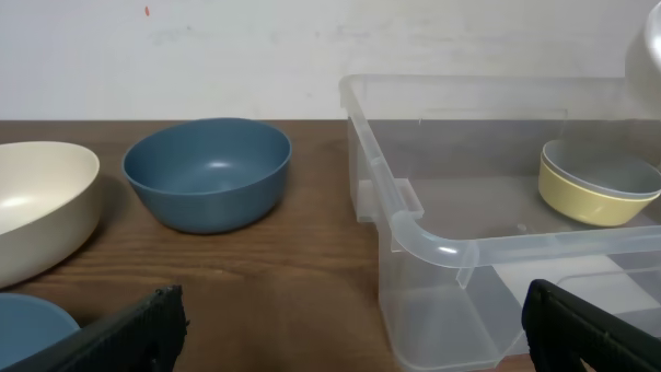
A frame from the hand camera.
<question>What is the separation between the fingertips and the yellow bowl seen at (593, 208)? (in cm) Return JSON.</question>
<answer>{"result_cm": 36.3}</answer>
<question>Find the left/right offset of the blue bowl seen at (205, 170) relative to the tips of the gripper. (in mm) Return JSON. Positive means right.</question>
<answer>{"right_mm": -171}</answer>
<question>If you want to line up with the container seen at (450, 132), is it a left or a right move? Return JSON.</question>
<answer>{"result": "right"}</answer>
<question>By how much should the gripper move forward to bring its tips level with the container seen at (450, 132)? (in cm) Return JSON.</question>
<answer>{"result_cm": 32.7}</answer>
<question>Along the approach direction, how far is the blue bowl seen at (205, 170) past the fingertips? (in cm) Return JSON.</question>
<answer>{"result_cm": 31.7}</answer>
